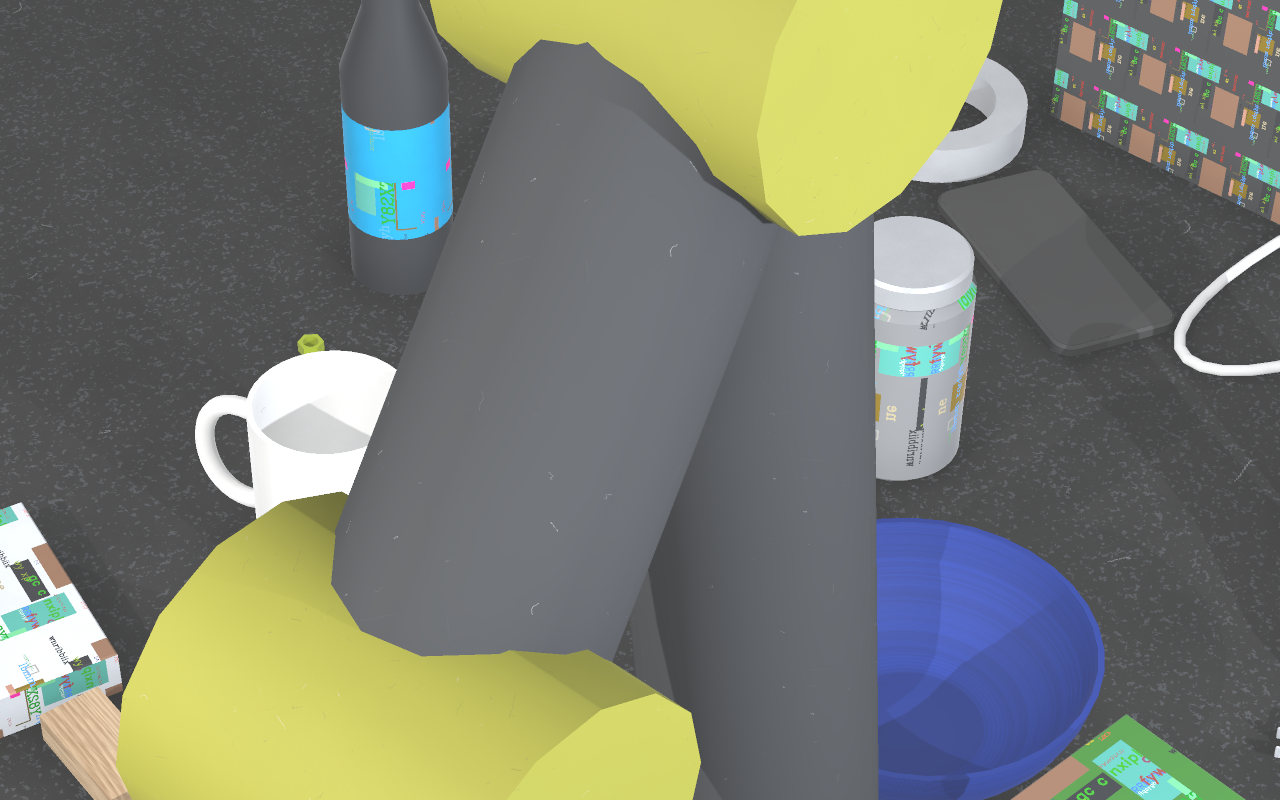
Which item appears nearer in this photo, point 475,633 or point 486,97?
point 475,633

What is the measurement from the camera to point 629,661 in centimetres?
142.4

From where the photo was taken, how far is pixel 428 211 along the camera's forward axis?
161.4 cm

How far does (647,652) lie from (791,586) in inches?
2.90

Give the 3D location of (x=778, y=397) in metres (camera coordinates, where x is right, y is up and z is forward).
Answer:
(0.041, 0.001, 0.845)

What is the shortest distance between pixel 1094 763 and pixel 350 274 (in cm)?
66.2

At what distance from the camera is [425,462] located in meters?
0.753

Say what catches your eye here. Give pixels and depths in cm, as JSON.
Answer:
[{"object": "jar", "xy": [920, 343], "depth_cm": 146.0}, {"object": "phone", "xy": [1055, 263], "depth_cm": 166.3}]

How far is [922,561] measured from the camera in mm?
1425

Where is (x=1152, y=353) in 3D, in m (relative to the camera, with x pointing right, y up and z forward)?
(0.290, 0.026, 1.615)

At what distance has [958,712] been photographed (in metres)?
1.395

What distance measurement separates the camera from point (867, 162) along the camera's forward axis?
77.2cm

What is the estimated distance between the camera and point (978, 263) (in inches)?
65.98

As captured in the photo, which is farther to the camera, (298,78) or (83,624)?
(298,78)

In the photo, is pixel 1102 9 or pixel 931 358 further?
pixel 1102 9

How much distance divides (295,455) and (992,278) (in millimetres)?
477

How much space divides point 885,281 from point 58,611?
1.457 ft

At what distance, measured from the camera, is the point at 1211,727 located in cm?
139.5
